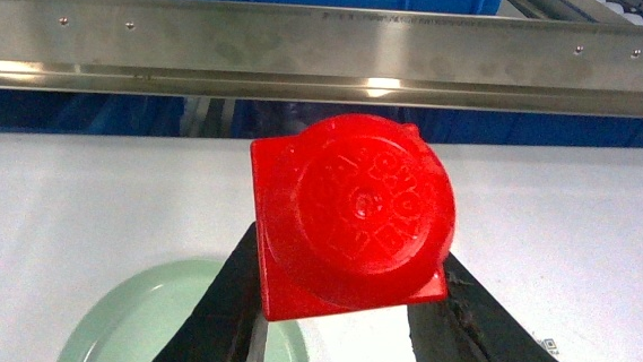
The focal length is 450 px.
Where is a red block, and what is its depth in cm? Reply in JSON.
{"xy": [354, 198], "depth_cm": 6.7}
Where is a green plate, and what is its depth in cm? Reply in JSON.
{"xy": [141, 313], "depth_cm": 36.7}
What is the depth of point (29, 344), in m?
0.346
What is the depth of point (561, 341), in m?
0.381
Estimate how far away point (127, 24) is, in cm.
39.1
